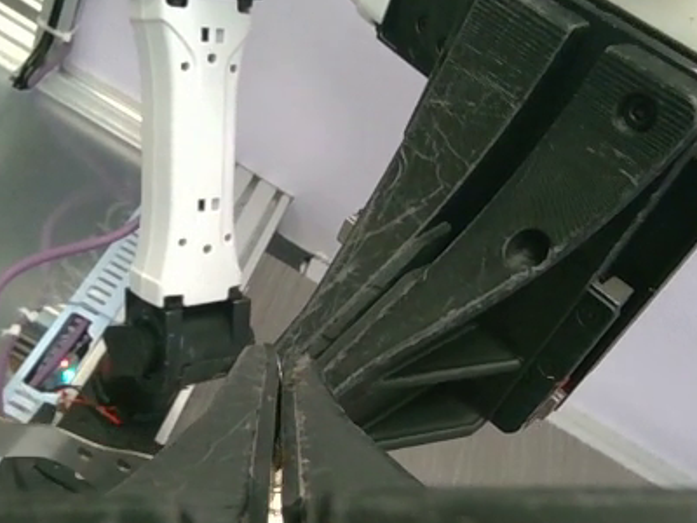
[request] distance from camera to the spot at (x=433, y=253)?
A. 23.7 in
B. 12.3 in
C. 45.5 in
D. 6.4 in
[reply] D.
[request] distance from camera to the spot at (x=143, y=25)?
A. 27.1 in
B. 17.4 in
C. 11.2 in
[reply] B.
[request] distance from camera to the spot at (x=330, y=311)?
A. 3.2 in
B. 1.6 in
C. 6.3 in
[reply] C.
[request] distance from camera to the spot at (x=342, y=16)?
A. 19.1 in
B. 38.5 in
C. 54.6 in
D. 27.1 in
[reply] D.
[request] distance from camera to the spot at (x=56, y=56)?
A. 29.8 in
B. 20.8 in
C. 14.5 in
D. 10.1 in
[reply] A.
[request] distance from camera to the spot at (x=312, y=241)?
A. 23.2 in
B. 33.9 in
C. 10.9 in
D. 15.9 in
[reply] B.
